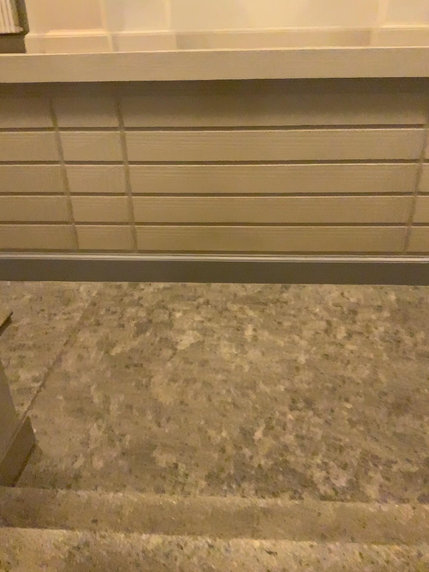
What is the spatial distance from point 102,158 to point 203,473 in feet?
9.84

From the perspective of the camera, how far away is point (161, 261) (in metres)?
4.93

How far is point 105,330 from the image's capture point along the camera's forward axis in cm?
420

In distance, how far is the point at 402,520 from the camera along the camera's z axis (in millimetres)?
2361

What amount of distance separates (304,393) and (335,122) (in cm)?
237

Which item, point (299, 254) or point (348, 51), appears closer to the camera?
point (348, 51)

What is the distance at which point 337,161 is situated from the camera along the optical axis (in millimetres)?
4352

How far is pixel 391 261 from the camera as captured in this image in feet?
15.6

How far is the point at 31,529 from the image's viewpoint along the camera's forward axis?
2.26m

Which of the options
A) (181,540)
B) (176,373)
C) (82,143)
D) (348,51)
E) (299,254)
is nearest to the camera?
(181,540)

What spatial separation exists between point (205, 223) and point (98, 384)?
1945 mm

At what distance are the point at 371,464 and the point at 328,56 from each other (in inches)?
124

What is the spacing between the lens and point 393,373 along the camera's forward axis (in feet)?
11.9

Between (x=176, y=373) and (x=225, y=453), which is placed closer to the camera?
(x=225, y=453)

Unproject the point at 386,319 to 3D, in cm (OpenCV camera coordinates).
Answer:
(156, 36, 429)

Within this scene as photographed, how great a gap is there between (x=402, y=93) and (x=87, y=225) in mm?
3153

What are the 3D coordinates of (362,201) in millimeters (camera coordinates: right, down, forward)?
(1408, -746, 4512)

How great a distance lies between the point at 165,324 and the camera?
428 cm

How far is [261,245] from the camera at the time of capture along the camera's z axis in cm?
480

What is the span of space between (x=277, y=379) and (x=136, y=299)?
1.76m

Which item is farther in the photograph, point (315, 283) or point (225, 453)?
point (315, 283)

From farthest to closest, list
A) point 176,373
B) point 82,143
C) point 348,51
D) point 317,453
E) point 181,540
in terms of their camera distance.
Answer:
1. point 82,143
2. point 348,51
3. point 176,373
4. point 317,453
5. point 181,540

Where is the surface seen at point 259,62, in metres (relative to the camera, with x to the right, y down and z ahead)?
(0.38, -1.80, 3.94)
